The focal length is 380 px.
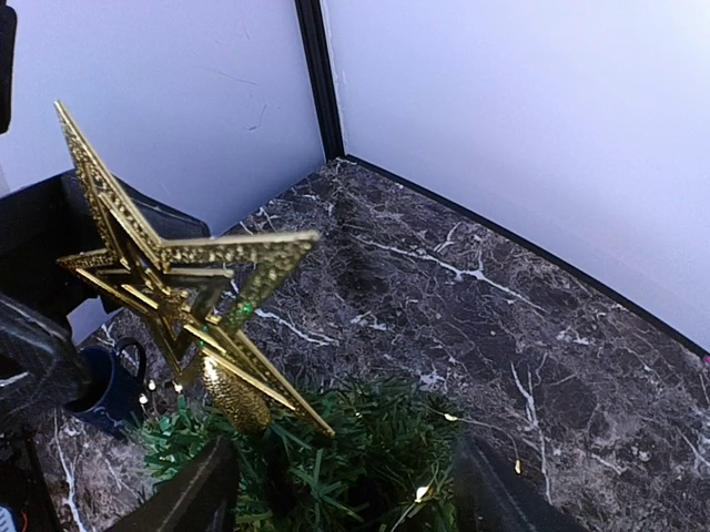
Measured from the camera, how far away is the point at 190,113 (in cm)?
50.3

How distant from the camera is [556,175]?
1.394ft

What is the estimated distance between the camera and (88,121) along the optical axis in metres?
0.397

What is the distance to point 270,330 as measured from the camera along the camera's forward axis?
0.461m

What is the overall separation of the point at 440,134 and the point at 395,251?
0.191 metres

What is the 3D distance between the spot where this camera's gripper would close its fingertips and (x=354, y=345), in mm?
343

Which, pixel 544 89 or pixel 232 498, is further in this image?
pixel 544 89

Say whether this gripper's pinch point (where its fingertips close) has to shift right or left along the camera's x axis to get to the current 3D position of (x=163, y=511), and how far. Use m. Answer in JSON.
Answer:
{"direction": "left", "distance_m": 0.036}

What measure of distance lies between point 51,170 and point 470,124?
57.3cm

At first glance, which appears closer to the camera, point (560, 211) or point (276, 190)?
point (560, 211)

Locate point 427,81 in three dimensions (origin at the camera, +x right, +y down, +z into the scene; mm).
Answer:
(118, -264, 489)

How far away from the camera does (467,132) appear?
0.493 m

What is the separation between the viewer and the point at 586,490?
0.279m

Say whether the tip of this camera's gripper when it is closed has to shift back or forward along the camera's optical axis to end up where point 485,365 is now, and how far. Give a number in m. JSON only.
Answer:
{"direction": "forward", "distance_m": 0.298}

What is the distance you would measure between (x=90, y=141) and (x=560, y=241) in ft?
2.151

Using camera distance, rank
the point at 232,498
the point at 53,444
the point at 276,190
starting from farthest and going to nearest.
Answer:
the point at 276,190, the point at 53,444, the point at 232,498

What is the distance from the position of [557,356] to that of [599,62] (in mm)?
330

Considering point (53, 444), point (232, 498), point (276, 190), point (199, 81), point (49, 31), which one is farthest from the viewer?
point (276, 190)

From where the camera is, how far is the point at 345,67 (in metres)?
0.586

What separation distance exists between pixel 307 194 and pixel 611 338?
20.04 inches

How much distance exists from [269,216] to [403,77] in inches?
12.04

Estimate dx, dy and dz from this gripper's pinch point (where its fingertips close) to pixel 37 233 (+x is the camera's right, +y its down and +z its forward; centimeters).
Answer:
(-12.9, -6.6, 2.9)

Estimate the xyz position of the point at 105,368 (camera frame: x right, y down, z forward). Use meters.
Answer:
(-0.280, 0.119, 0.376)

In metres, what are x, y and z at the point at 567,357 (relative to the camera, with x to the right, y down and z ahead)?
(0.257, 0.104, 0.379)

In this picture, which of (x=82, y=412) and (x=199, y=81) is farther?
(x=199, y=81)

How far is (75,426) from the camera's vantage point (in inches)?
15.27

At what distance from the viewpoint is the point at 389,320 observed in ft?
1.474
